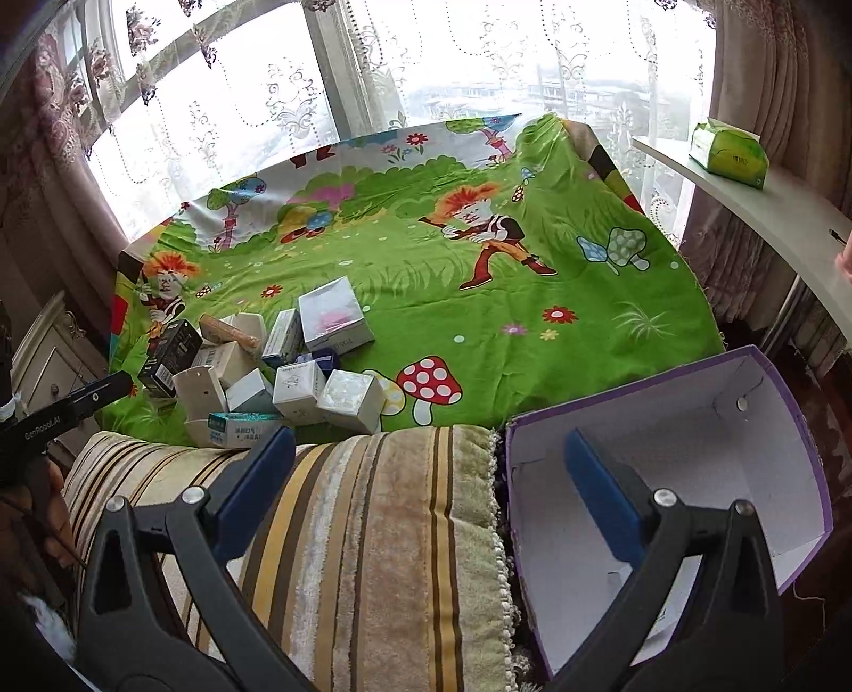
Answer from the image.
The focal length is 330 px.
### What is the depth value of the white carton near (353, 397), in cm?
25.3 centimeters

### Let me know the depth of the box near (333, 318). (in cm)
32.8 centimeters

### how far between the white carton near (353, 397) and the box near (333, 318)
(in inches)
4.2 inches

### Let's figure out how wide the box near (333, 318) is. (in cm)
6.5 centimeters

